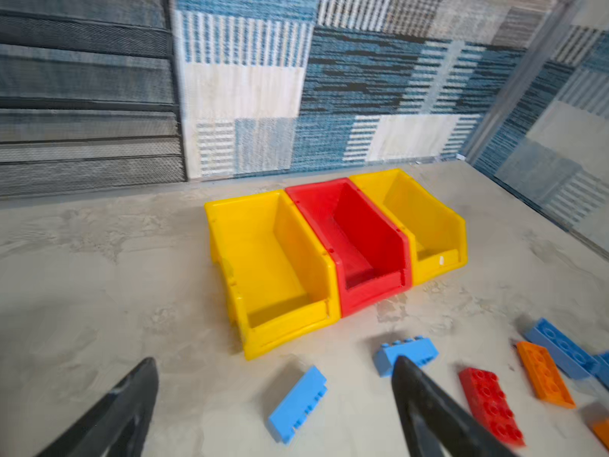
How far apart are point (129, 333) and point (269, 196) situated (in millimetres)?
228

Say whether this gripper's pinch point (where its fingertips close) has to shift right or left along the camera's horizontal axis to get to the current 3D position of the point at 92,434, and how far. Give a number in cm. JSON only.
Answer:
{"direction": "left", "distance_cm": 3.9}

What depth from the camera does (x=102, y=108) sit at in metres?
0.343

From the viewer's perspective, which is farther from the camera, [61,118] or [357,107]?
[357,107]

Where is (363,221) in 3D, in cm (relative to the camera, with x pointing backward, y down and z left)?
(-41.0, -1.0, -8.9)

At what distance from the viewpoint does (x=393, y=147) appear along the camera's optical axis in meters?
0.671

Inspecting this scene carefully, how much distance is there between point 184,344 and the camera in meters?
0.275

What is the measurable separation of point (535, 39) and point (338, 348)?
0.783m

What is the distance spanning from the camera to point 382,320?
355 millimetres

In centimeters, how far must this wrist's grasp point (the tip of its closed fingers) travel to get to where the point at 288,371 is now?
21.4

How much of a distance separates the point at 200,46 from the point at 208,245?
0.919 feet

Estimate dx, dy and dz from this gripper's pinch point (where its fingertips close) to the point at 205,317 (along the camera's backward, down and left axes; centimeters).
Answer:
(-20.5, 5.2, 11.0)

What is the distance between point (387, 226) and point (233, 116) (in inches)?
12.50

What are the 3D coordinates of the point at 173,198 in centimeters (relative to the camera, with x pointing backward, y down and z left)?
(-41.8, -4.8, 22.8)

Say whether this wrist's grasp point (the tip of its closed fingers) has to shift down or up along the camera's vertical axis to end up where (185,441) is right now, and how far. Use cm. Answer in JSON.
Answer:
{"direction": "down", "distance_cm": 13.2}

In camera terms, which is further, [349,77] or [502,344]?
[349,77]

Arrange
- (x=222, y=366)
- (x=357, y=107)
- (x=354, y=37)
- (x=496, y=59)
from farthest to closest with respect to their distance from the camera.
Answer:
1. (x=496, y=59)
2. (x=357, y=107)
3. (x=354, y=37)
4. (x=222, y=366)

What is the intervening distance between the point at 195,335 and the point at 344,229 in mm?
279

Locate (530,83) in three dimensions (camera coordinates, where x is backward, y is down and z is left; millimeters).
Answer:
(-677, -330, -542)

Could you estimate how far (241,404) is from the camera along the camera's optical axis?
255 millimetres

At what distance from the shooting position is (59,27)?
27.4 centimetres

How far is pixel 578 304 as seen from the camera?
463 mm

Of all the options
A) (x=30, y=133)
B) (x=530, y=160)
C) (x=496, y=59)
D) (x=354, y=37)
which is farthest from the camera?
(x=530, y=160)

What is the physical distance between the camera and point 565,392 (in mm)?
338

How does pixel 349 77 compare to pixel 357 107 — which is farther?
pixel 357 107

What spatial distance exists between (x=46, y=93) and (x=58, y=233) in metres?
0.180

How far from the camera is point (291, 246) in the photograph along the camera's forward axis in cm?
37.0
